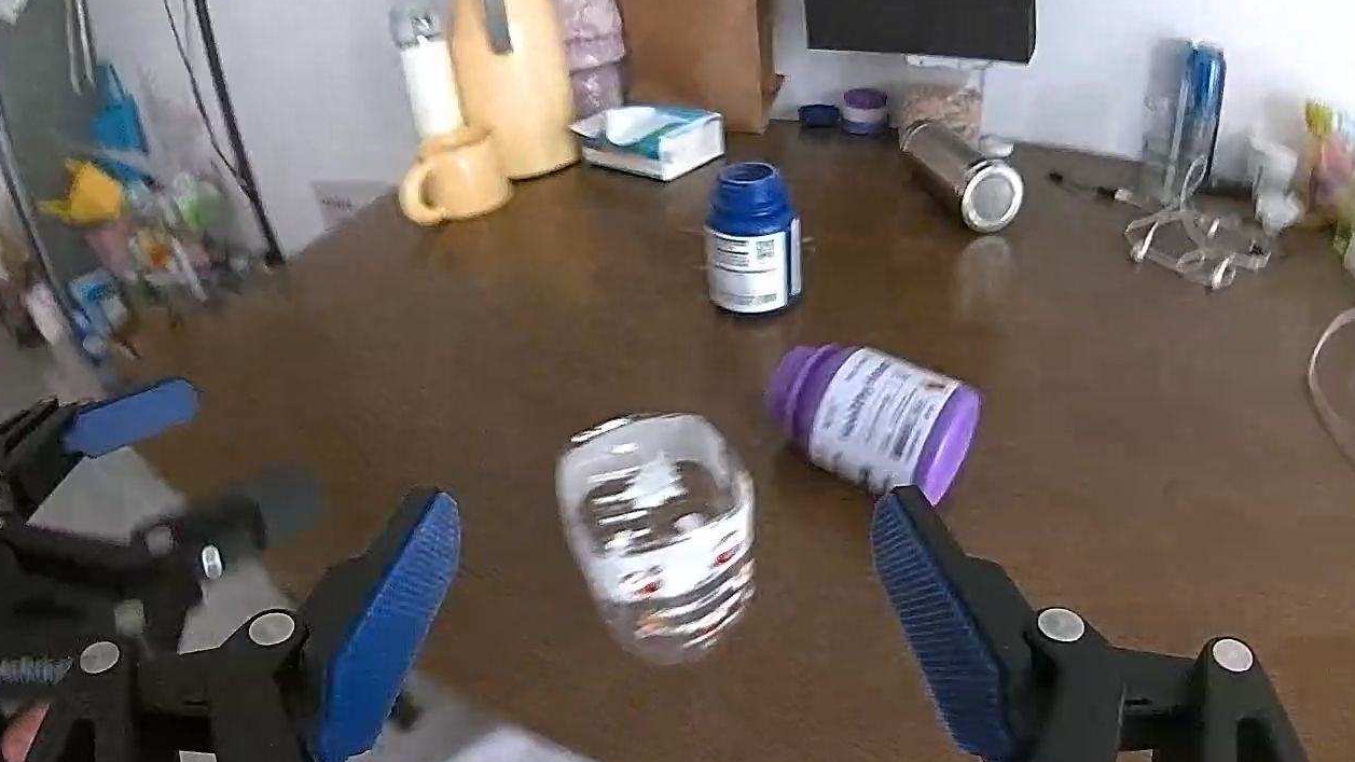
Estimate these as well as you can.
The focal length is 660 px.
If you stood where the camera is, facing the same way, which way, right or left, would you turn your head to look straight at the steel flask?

right

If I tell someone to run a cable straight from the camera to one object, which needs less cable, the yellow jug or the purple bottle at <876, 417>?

the purple bottle

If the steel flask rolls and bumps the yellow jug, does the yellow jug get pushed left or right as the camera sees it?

left

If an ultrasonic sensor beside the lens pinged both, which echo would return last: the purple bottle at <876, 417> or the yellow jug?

the yellow jug

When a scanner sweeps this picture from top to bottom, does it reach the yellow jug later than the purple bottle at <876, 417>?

no

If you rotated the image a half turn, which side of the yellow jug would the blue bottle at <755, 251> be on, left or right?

left

